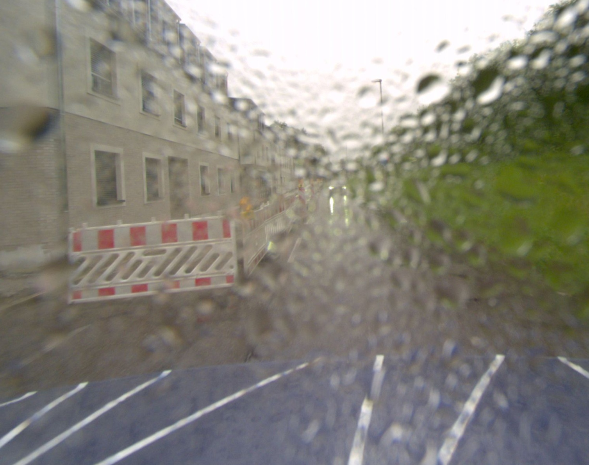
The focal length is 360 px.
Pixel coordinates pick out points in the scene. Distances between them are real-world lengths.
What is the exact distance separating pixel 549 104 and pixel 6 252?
13.7 m

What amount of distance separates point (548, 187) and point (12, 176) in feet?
38.1

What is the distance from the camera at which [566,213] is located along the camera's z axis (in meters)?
5.79

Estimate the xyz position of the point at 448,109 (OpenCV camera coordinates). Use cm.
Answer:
(767, -603, 1585)

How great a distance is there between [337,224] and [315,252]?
633 centimetres

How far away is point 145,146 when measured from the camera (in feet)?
41.7

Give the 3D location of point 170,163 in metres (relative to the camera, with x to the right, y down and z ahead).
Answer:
(-4.82, -2.94, 16.12)

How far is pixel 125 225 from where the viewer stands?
1166 centimetres

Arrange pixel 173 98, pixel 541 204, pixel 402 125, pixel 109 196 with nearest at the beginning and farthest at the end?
1. pixel 541 204
2. pixel 109 196
3. pixel 173 98
4. pixel 402 125

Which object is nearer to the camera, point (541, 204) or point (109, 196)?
point (541, 204)

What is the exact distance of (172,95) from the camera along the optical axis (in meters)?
14.8

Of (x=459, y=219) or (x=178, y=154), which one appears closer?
(x=459, y=219)

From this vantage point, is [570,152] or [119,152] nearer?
[570,152]

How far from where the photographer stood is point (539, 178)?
7963 millimetres

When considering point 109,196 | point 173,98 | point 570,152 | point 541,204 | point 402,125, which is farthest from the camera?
point 402,125

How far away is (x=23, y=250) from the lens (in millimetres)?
9011

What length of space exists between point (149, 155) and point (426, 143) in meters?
15.9

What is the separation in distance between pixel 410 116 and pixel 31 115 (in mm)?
23257

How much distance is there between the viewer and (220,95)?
73.6 ft

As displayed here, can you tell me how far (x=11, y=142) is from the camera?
8.73m

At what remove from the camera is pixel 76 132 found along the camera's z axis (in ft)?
31.3

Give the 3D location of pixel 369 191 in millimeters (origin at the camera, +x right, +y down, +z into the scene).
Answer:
(6223, -3231, 27984)

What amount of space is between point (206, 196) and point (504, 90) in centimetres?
1402
